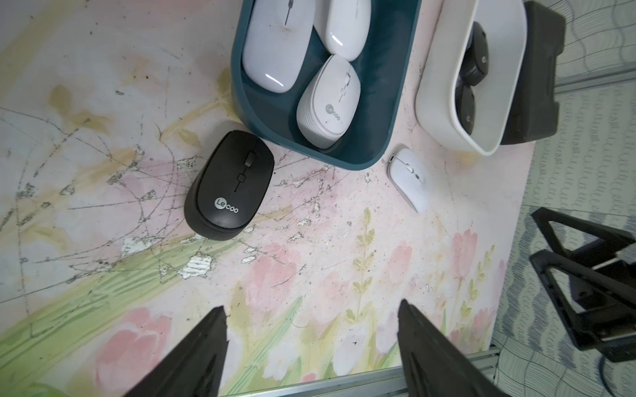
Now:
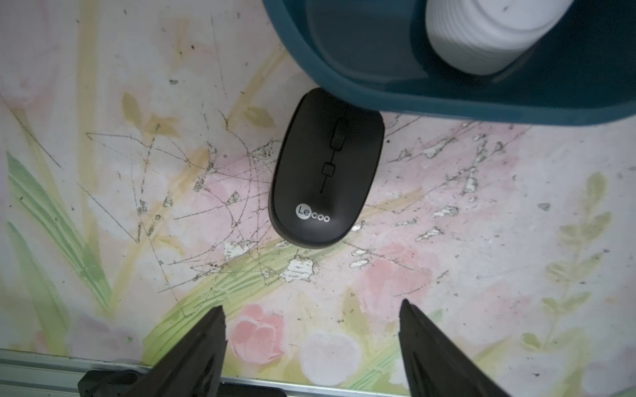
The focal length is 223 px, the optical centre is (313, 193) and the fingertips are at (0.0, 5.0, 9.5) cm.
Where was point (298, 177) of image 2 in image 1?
[220, 179]
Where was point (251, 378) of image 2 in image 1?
out of view
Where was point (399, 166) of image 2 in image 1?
[280, 189]
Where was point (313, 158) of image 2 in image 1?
[232, 169]
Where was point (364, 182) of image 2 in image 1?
[260, 193]
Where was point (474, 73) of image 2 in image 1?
[317, 146]
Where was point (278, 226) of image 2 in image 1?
[194, 217]
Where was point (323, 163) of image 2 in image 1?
[238, 173]
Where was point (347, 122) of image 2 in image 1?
[255, 153]
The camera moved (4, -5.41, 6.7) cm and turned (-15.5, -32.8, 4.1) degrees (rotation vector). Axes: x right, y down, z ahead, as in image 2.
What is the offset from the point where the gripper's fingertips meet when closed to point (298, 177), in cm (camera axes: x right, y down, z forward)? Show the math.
Match in image 1: (220, 179)
Lens distortion: small
With the camera's turn undone = (220, 179) rotated by (15.5, 32.8, -4.1) degrees = (349, 119)
Disparity in y = 119 - 177 = -58 px
Pixels from centre = 119 - 193 = -74 px
Depth = (focal length · move down - pixels from centre · move ahead) / disparity = (223 · (-5.41) - (-74) · 6.7) / (-58) = (-1206.43 - (-495.8)) / (-58) = -710.63 / (-58) = 12.3 cm
Right of the camera = (x - centre x) · depth / focal length = (298 - 313) · 12.3 / 223 = -0.8 cm
Down from the camera = (y - centre y) · depth / focal length = (177 - 193) · 12.3 / 223 = -0.9 cm
Offset = (right, down, depth) - fingertips = (-0.8, -0.9, 12.3) - (0.0, 5.0, 9.5) = (-0.8, -5.9, 2.8) cm
Between the fingers? no
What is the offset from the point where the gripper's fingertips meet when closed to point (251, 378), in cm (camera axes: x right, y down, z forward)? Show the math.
Match in image 1: out of view, so can't triangulate
Depth ≈ 22.1 cm
Right of the camera ≈ -6.1 cm
Down from the camera ≈ 17.3 cm
Offset = (right, down, depth) - fingertips = (-6.1, 17.3, 22.1) - (0.0, 5.0, 9.5) = (-6.1, 12.3, 12.6) cm
Between the fingers? no
